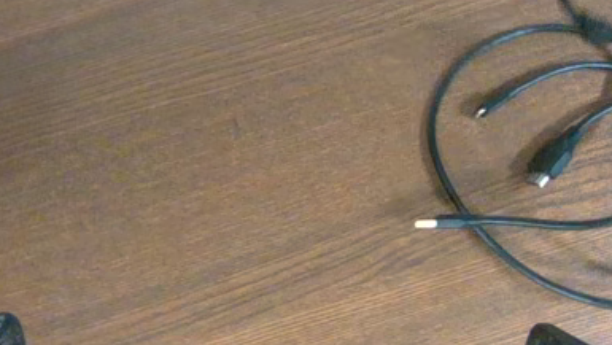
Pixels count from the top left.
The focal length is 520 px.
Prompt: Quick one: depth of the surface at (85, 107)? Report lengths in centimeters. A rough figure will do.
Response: Maybe 41cm.

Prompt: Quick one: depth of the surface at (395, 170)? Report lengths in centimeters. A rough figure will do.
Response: Maybe 38cm.

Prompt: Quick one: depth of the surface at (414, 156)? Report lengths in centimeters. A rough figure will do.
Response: Maybe 38cm.

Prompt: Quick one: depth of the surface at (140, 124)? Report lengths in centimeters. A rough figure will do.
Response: Maybe 40cm.

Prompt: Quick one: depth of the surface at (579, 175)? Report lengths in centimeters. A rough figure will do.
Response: Maybe 37cm.

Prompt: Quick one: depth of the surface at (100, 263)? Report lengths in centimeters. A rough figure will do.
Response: Maybe 37cm.

